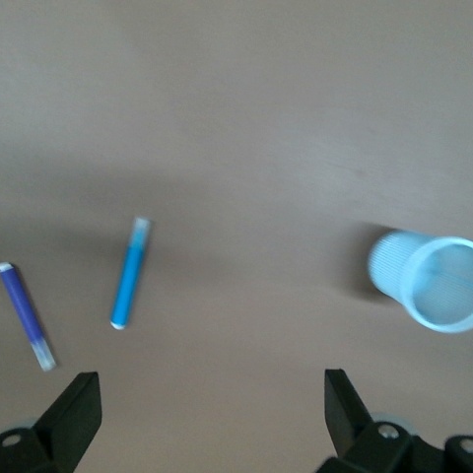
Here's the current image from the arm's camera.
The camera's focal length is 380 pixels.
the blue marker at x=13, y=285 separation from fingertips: 36 cm
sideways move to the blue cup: 24 cm right
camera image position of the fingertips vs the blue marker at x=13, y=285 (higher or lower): lower
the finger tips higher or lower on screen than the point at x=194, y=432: higher
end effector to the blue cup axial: 25 cm
